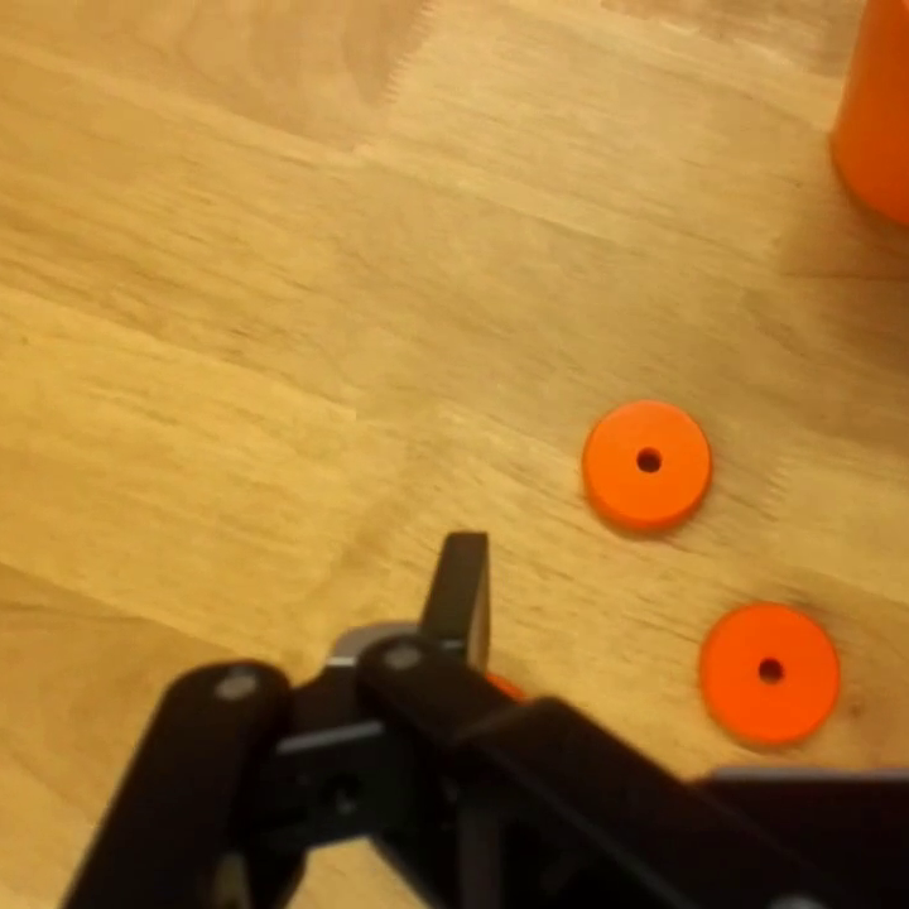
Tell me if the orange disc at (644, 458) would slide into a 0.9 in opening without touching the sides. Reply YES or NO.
NO

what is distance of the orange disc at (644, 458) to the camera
0.263 m

